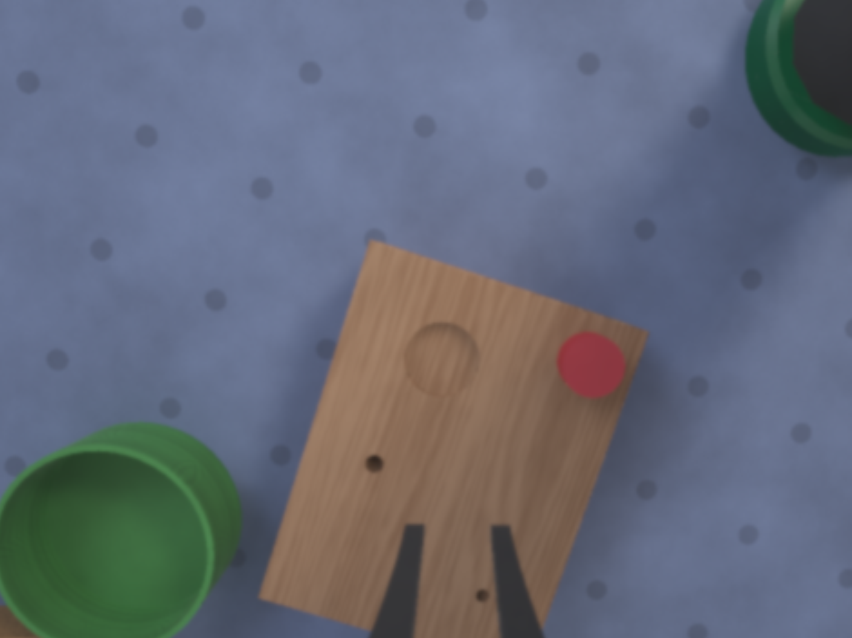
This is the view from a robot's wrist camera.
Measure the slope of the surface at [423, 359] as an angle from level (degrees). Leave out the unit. 0
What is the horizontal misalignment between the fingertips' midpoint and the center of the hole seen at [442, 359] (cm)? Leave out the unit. 4.5
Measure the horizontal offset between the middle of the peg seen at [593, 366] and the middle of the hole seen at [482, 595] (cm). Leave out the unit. 10.5
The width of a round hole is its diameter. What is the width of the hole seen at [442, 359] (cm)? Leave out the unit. 3.0
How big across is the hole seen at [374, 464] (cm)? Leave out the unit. 0.7
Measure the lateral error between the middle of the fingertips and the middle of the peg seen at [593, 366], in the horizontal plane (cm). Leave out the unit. 6.8
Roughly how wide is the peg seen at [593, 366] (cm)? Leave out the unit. 2.4
